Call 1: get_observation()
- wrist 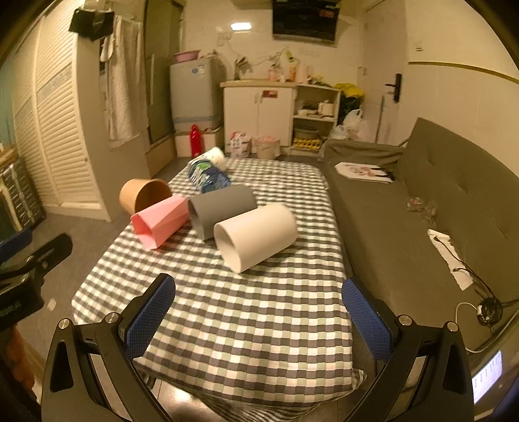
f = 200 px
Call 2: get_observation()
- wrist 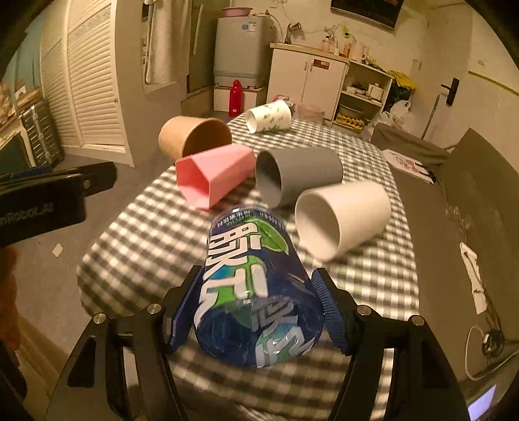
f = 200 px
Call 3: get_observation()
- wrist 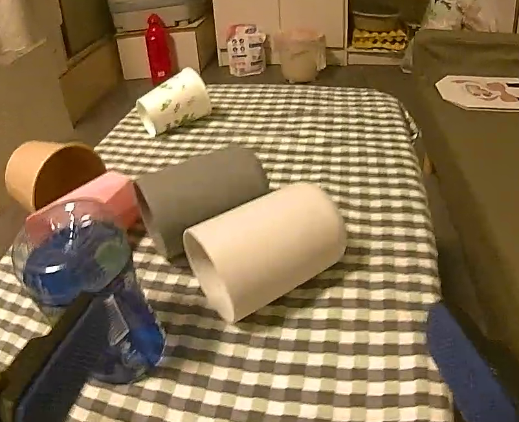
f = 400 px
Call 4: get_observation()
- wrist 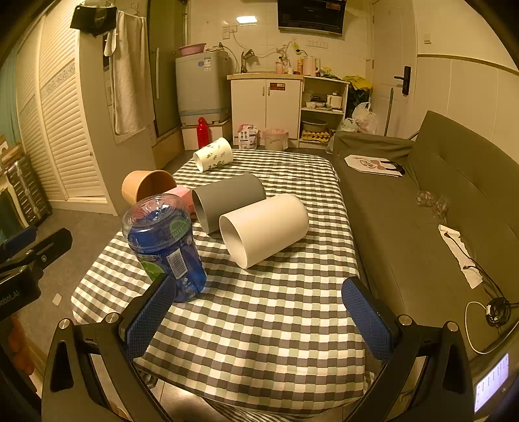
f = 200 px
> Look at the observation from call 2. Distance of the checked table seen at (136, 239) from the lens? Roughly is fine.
The camera is 19 centimetres from the checked table seen at (136, 239).
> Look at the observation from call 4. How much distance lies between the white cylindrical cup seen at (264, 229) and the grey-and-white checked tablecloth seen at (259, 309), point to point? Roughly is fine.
About 9 centimetres, straight-line.
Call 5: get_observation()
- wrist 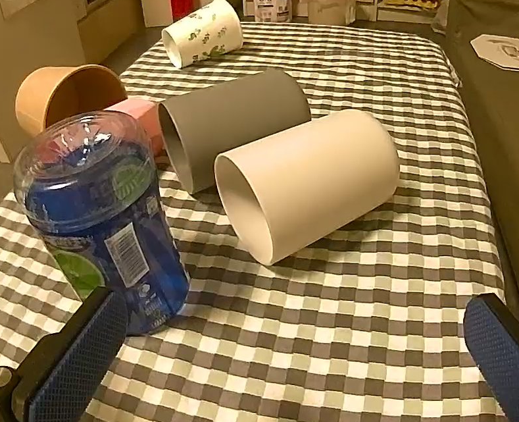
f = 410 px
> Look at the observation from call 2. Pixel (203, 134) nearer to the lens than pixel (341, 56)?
Yep
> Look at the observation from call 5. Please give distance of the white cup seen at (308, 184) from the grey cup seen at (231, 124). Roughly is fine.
About 8 centimetres apart.
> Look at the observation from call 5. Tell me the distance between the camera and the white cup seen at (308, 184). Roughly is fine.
That's 22 centimetres.
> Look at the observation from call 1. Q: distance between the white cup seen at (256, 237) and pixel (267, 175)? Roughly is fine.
30 centimetres or so.
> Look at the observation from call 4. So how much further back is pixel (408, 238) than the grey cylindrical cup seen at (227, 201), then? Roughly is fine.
That's about 29 centimetres.
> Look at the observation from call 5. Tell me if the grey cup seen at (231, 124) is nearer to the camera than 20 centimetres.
Nope
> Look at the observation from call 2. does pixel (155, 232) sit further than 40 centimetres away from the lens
Nope
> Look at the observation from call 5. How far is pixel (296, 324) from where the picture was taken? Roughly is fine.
Roughly 22 centimetres from the viewpoint.
